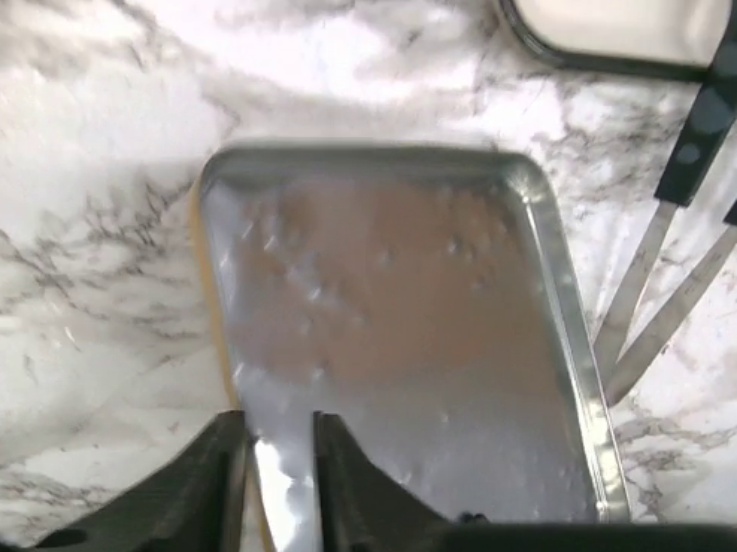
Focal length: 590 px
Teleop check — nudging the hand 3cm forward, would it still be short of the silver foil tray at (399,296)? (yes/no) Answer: yes
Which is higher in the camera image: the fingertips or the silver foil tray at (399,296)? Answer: In the camera image, the silver foil tray at (399,296) appears higher than the fingertips.
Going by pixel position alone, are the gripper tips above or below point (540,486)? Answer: The gripper tips appear above point (540,486) in the photo.
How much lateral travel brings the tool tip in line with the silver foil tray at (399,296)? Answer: The TCP must translate sideways to align with the silver foil tray at (399,296), by 4.2cm right.
